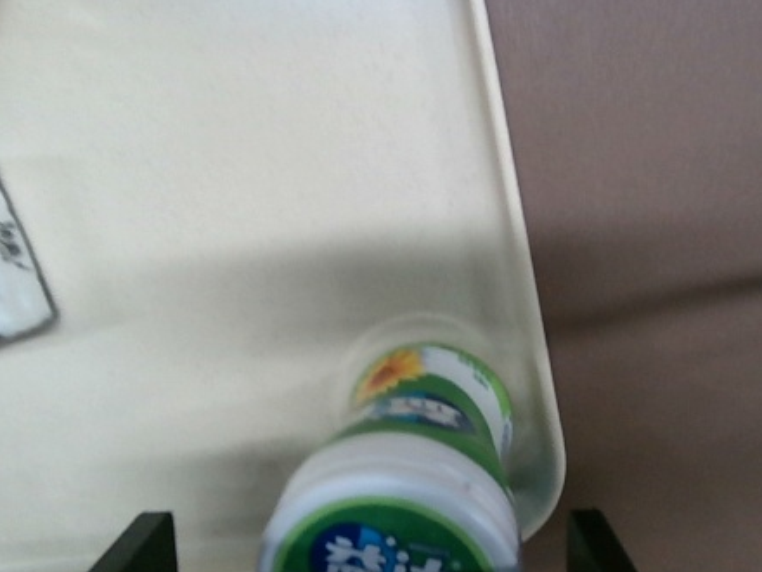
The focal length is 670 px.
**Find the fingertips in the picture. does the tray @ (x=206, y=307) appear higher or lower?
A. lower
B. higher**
B. higher

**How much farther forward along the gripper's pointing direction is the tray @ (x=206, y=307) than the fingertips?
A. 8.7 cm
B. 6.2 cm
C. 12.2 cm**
B. 6.2 cm

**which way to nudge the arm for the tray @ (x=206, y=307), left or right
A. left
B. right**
A. left

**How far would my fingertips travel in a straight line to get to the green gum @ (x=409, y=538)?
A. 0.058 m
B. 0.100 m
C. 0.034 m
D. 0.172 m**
C. 0.034 m

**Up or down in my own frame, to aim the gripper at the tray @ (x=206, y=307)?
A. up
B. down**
A. up

